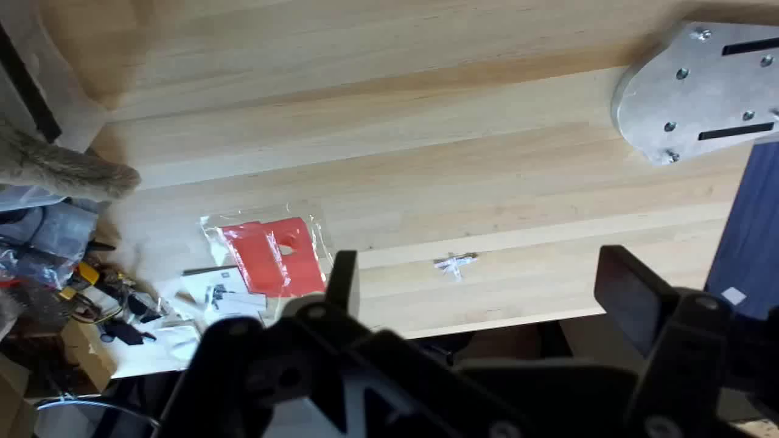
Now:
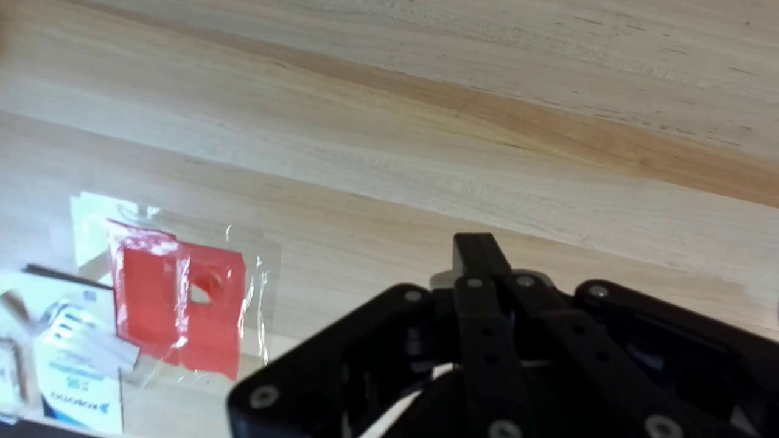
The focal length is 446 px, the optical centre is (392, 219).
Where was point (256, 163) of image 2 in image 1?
[287, 163]
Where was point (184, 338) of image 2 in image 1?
[287, 279]
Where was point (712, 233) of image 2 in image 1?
[554, 99]
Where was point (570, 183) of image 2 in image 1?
[463, 104]
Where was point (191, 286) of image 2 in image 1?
[279, 246]
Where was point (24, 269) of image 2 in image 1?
[182, 274]
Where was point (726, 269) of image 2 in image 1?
[573, 116]
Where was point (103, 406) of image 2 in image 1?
hidden
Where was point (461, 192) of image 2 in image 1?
[406, 133]
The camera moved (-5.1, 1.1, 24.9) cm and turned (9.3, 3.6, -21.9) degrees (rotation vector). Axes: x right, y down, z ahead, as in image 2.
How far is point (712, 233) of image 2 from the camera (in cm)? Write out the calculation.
Same point in image 1: (554, 99)
Lens distortion: small
Without the rotation = (554, 99) rotated by (-9.3, -3.6, 21.9) degrees = (539, 234)
Parallax in x = 539 - 712 = -173 px
Pixels from centre = 539 - 392 = 147 px
Depth = (focal length * move right - pixels from centre * move ahead) / parallax = (446 * (-5.1) - 147 * 24.9) / (-173) = (-2274.6 - 3660.3) / (-173) = -5934.9 / (-173) = 34.3 cm
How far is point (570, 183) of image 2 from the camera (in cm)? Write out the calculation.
Same point in image 1: (463, 104)
Lens distortion: small
Without the rotation = (463, 104) rotated by (-9.3, -3.6, 21.9) degrees = (457, 206)
Parallax in x = 457 - 570 = -113 px
Pixels from centre = 457 - 392 = 65 px
Depth = (focal length * move right - pixels from centre * move ahead) / parallax = (446 * (-5.1) - 65 * 24.9) / (-113) = (-2274.6 - 1618.5) / (-113) = -3893.1 / (-113) = 34.5 cm
